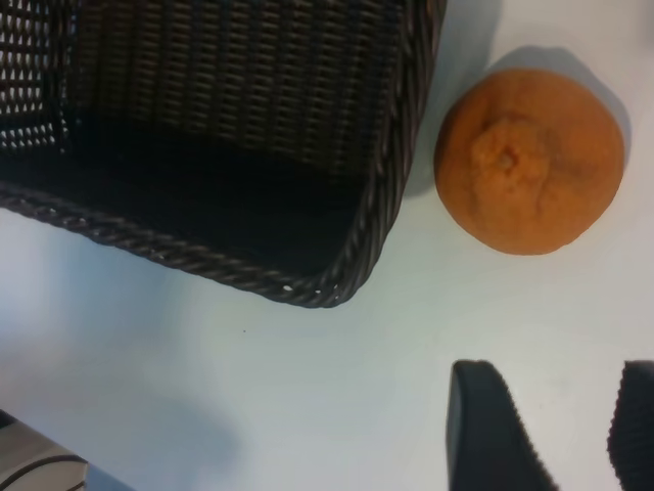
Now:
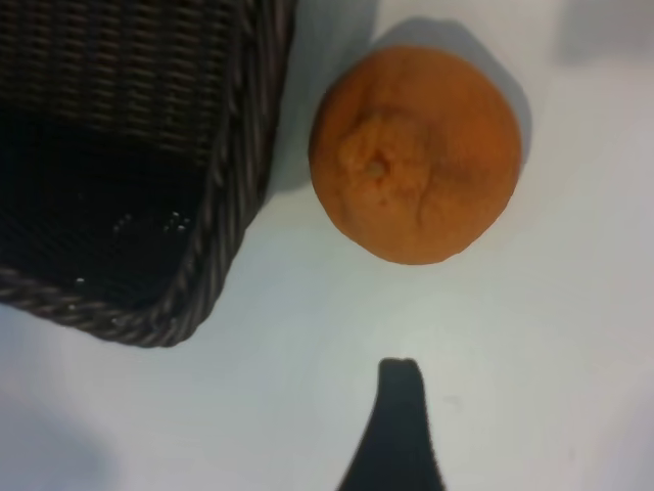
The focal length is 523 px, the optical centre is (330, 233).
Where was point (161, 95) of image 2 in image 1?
[303, 119]
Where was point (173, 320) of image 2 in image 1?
[335, 286]
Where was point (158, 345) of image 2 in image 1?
[322, 306]
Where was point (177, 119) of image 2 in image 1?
[315, 137]
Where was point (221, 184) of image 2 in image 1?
[382, 173]
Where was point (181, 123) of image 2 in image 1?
[319, 141]
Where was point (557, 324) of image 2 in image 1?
out of view
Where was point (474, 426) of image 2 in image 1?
[582, 406]
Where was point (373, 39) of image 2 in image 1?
[488, 66]
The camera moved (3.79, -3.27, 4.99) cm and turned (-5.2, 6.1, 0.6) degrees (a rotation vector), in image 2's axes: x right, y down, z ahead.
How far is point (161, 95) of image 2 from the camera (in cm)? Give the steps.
Same point in image 1: (303, 119)
Lens distortion: small
Without the rotation = (303, 119) rotated by (5.2, -6.1, -0.6) degrees = (244, 67)
Parallax in x = 244 − 161 = 83 px
Pixels from centre = 244 − 330 = -86 px
Depth = (focal length × move right − pixels from centre × move ahead) ÷ parallax = (523 × 3.79 − (-86) × 4.99) ÷ 83 = (1982.17 − (-429.14)) ÷ 83 = 2411.31 ÷ 83 = 29.1 cm
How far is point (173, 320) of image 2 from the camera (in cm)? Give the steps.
Same point in image 1: (335, 286)
Lens distortion: small
Without the rotation = (335, 286) rotated by (5.2, -6.1, -0.6) degrees = (280, 239)
Parallax in x = 280 − 173 = 107 px
Pixels from centre = 280 − 330 = -50 px
Depth = (focal length × move right − pixels from centre × move ahead) ÷ parallax = (523 × 3.79 − (-50) × 4.99) ÷ 107 = (1982.17 − (-249.5)) ÷ 107 = 2231.67 ÷ 107 = 20.9 cm
